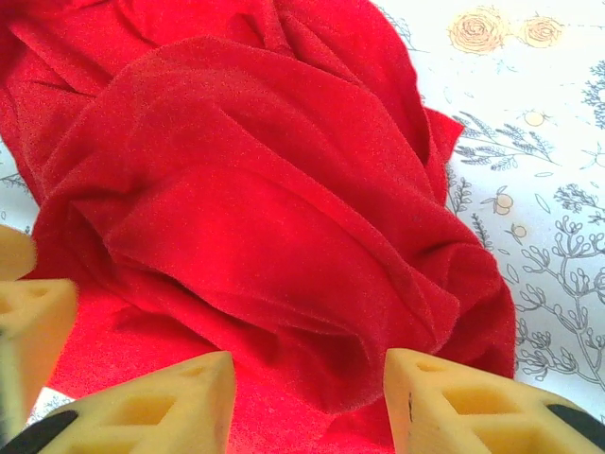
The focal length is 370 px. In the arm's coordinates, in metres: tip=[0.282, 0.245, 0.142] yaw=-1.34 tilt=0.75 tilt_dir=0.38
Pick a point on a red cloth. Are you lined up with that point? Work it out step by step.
Red cloth: at (232, 161)
Spot straight below the gripper: (325, 359)
Gap right in the picture ~ -0.027 m
Gap up in the picture ~ 0.067 m
Picture right, in the arm's axes = (cos(yaw), sin(yaw)) = (cos(-1.34), sin(-1.34)) = (0.229, -0.973)
Picture up, in the arm's axes = (-sin(yaw), cos(yaw)) = (0.973, 0.229)
Move = gap right * picture right + gap up * picture up = -0.027 * (0.229, -0.973) + 0.067 * (0.973, 0.229) = (0.059, 0.042) m
New position = tip + move = (0.282, 0.245) + (0.059, 0.042) = (0.341, 0.287) m
Distance to move = sqrt(0.059**2 + 0.042**2) = 0.072 m
Lined up (within 0.02 m)? 0.072 >= 0.02, so no
